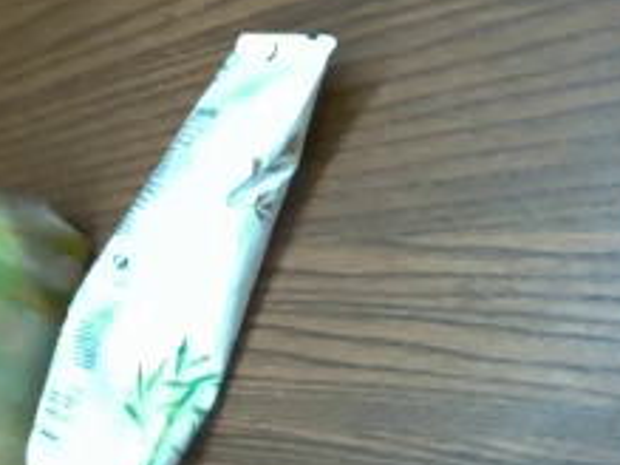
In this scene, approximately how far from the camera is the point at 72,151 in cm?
40.6

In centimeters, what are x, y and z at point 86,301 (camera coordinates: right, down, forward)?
(-8.0, 2.5, 31.9)

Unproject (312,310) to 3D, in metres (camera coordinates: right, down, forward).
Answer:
(0.000, 0.029, 0.345)

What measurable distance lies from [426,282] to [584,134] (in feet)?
0.23

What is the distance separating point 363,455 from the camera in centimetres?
32.8

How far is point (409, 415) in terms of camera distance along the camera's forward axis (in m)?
0.32

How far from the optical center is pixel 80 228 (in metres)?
0.40

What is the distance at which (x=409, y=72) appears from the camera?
1.125 ft

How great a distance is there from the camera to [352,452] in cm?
33.0

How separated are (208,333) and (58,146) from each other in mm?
134

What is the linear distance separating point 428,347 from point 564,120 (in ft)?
0.29

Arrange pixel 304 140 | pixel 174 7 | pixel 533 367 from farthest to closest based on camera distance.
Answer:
pixel 174 7 > pixel 304 140 > pixel 533 367

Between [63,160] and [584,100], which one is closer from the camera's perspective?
[584,100]

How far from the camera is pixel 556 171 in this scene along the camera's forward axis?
12.42 inches

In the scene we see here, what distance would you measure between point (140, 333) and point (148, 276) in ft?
0.07

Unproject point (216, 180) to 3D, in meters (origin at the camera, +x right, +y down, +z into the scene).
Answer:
(-0.033, -0.018, 0.318)

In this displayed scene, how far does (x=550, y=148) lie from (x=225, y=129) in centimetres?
11.0

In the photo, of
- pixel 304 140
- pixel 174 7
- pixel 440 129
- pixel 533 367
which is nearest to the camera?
pixel 533 367

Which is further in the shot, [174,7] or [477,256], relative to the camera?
[174,7]

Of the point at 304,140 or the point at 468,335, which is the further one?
the point at 304,140

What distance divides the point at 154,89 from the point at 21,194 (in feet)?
0.27

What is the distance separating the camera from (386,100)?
34.5 centimetres

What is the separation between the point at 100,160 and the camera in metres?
0.40
